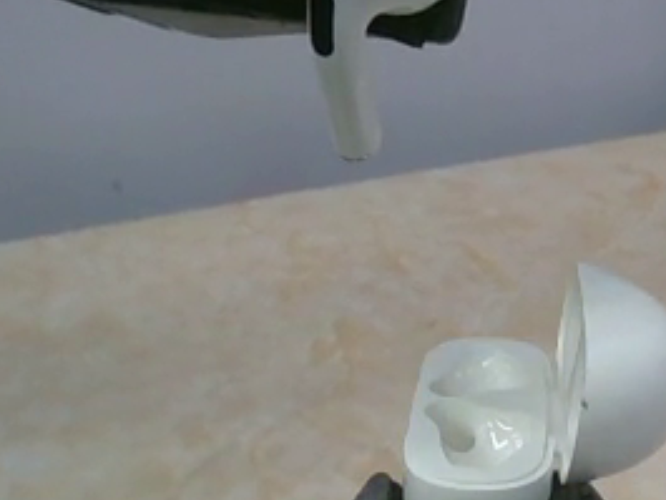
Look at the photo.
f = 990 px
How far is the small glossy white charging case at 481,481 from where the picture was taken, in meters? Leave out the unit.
0.122
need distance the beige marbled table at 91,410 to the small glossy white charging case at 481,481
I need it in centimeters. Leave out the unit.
41.7
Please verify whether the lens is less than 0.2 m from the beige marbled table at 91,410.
no
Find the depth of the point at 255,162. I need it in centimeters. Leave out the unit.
79.9
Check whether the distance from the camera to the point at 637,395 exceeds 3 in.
yes
